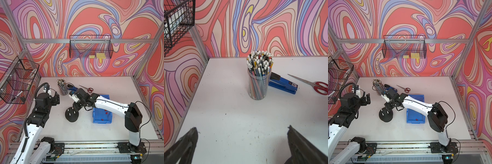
<question>How far away is the stapler at (282, 85) from the hand's fingertips in cm? Just the number.</question>
<answer>36.3</answer>
<question>Which side would I find the pencil cup at (258, 85) on relative to my fingers, left or right?</question>
<answer>right</answer>
<question>how far forward along the approach axis is the pencil cup at (258, 85) relative to the finger tips
In cm, please. Just the number.</question>
<answer>22.6</answer>
